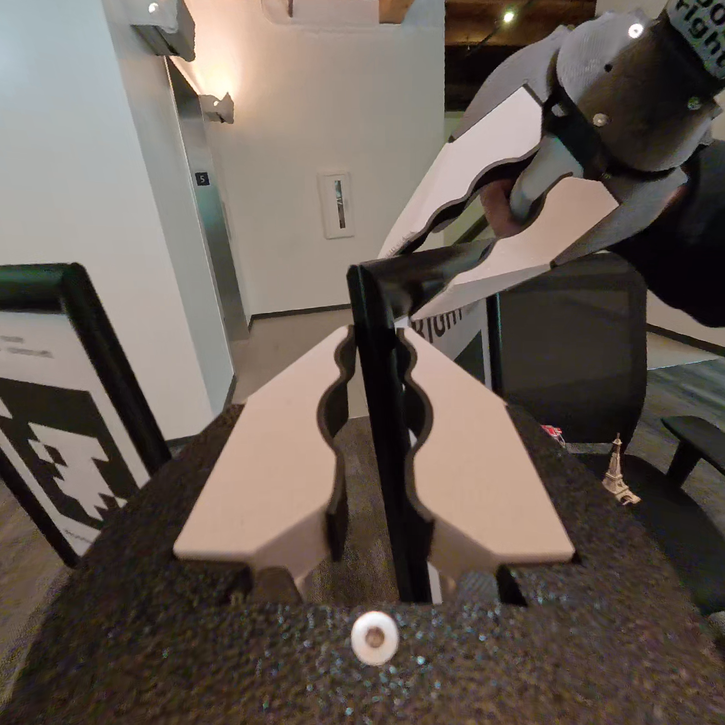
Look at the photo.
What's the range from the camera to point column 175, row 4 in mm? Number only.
1945
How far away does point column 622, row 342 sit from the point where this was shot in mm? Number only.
1044
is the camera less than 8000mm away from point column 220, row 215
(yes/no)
Yes
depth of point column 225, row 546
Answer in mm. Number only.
65
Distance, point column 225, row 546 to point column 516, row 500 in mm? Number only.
52
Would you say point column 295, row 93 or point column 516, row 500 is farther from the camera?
point column 295, row 93
